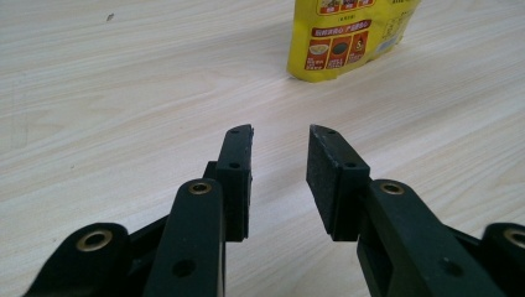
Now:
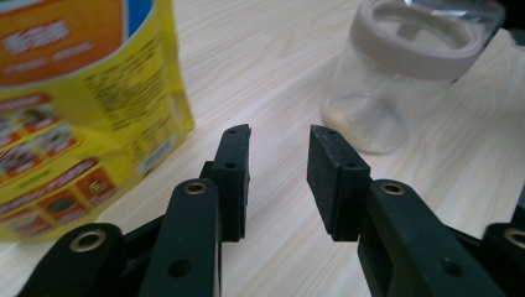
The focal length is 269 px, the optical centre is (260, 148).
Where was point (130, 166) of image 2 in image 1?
[377, 41]
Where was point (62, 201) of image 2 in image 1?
[343, 44]
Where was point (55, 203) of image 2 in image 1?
[338, 45]
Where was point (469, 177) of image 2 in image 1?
out of view
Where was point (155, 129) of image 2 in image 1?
[404, 16]
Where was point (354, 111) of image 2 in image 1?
out of view
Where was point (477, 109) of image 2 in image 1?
out of view
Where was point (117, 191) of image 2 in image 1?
[358, 59]
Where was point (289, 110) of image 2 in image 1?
[479, 48]
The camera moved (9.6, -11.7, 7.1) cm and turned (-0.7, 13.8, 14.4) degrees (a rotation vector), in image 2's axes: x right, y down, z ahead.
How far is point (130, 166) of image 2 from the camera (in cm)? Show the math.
In image 1: (377, 41)
Lens distortion: small
Corrected for the turn = (377, 41) rotated by (0.7, -13.8, -14.4) degrees = (279, 27)
Parallax in x = 279 - 130 = 149 px
Pixels from centre = 279 - 260 = 19 px
Depth = (focal length × move right - pixels from centre × move ahead) / parallax = (269 × 9.6 - 19 × 7.1) / 149 = (2582.4 - 134.9) / 149 = 2447.5 / 149 = 16.4 cm
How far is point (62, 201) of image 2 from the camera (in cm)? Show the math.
In image 1: (343, 44)
Lens distortion: small
Corrected for the turn = (343, 44) rotated by (0.7, -13.8, -14.4) degrees = (249, 35)
Parallax in x = 249 - 62 = 187 px
Pixels from centre = 249 - 260 = -11 px
Depth = (focal length × move right - pixels from centre × move ahead) / parallax = (269 × 9.6 - (-11) × 7.1) / 187 = (2582.4 - (-78.1)) / 187 = 2660.5 / 187 = 14.2 cm
